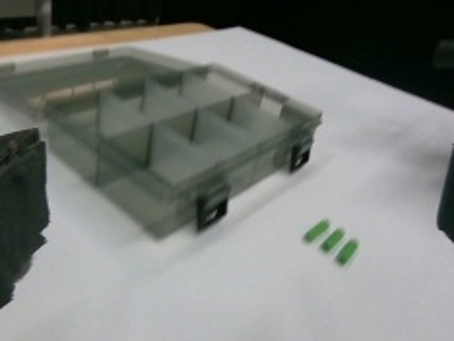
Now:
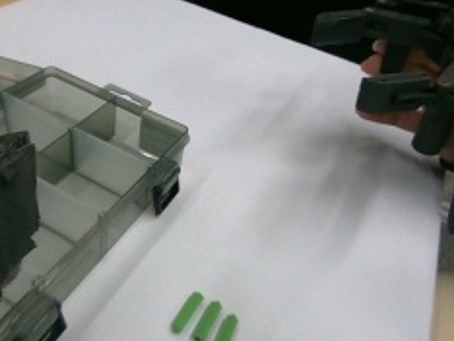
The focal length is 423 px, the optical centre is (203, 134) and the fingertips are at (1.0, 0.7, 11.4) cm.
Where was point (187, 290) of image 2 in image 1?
[317, 217]
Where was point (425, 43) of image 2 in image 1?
out of view
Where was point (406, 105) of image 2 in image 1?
out of view
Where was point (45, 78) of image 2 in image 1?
[208, 72]
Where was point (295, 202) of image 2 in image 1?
[408, 189]
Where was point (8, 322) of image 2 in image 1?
[191, 183]
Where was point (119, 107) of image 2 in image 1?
[265, 95]
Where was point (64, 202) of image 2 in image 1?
[231, 133]
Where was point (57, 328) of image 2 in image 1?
[221, 210]
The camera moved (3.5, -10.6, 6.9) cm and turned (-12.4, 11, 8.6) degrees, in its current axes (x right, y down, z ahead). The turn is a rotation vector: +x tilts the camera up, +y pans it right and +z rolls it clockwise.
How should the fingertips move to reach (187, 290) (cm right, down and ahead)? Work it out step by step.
Same point in image 1: (317, 217)
Lens distortion: small
Without the rotation = (317, 217) rotated by (12.4, -11, -8.6) degrees = (236, 112)
Disparity in y = 112 - 290 = -178 px
Pixels from centre = 112 - 134 = -22 px
Depth = (focal length · move down - pixels from centre · move ahead) / disparity = (423 · (-10.6) - (-22) · 6.9) / (-178) = (-4483.8 - (-151.8)) / (-178) = -4332 / (-178) = 24.3 cm
Right of the camera = (x - centre x) · depth / focal length = (187 - 203) · 24.3 / 423 = -0.9 cm
Down from the camera = (y - centre y) · depth / focal length = (290 - 134) · 24.3 / 423 = 9.0 cm
From the fingertips = (right, down, depth) - fingertips = (-0.9, 9.0, 24.3) - (1.0, 0.7, 11.4) = (-1.9, 8.3, 12.9) cm
Between the fingers? no
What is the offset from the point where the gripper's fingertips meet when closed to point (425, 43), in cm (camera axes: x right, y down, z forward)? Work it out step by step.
Same point in image 1: out of view, so can't triangulate
Depth ≈ 30.7 cm
Right of the camera ≈ 16.3 cm
Down from the camera ≈ -6.6 cm
From the fingertips = (right, down, depth) - fingertips = (16.3, -6.6, 30.7) - (1.0, 0.7, 11.4) = (15.3, -7.3, 19.3) cm
Between the fingers? no
